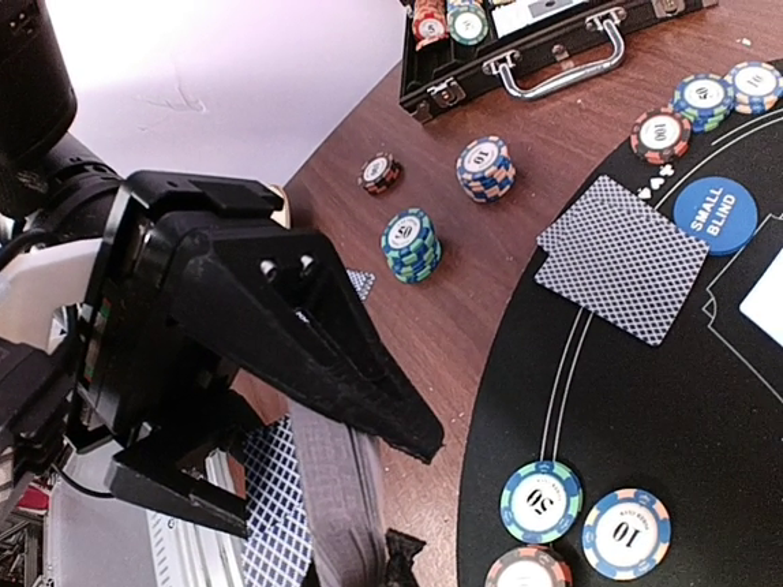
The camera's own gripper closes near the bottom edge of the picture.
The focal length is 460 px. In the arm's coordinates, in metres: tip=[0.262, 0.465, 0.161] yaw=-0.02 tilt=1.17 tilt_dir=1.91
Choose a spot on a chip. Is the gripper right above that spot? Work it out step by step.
Chip: pixel (626, 531)
Spot straight below the gripper: (548, 574)
Error right in the picture ≈ 0.038 m
Error up in the picture ≈ 0.011 m
Picture right, in the arm's axes = (cos(yaw), sin(yaw)) = (cos(-0.02), sin(-0.02)) = (1.000, -0.020)
Picture up, in the arm's axes = (-sin(yaw), cos(yaw)) = (0.020, 1.000)
Move = error right × picture right + error up × picture up = 0.038 × (1.000, -0.020) + 0.011 × (0.020, 1.000) = (0.038, 0.010) m
Target = tip + move = (0.262, 0.465) + (0.038, 0.010) = (0.300, 0.475) m
Length of the move = √(0.038² + 0.010²) = 0.039 m
Lined up (within 0.02 m)? 0.039 ≥ 0.02, so no
